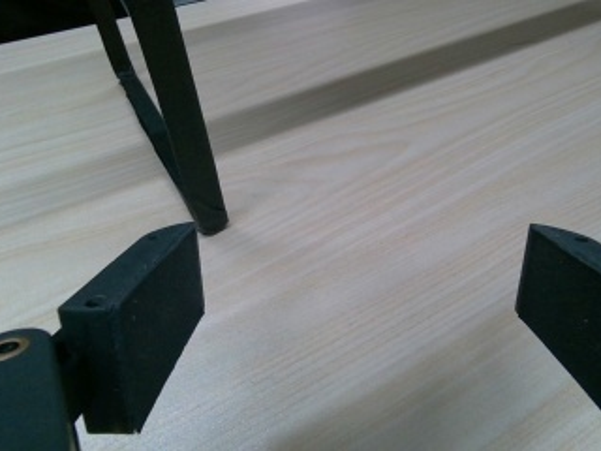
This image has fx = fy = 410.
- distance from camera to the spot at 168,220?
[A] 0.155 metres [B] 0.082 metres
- A
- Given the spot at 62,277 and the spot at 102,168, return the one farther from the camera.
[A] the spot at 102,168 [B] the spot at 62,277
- A
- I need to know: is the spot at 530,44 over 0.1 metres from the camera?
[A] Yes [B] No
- A
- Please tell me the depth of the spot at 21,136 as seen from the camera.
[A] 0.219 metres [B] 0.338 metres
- A
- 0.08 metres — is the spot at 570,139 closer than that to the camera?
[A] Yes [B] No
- B
